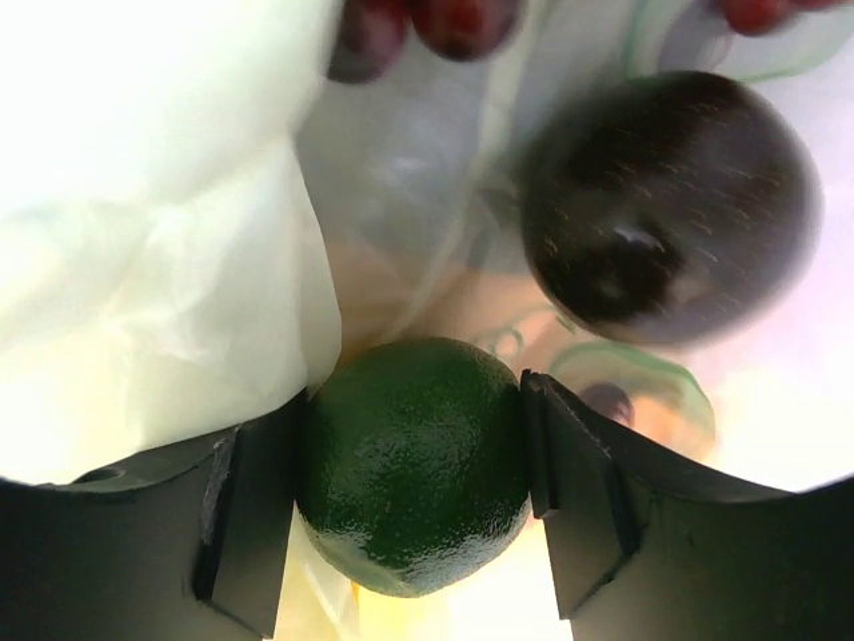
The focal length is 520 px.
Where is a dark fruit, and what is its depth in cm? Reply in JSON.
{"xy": [669, 217], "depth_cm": 10.1}
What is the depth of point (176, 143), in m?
0.11
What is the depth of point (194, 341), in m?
0.12
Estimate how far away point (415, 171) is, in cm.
13.7
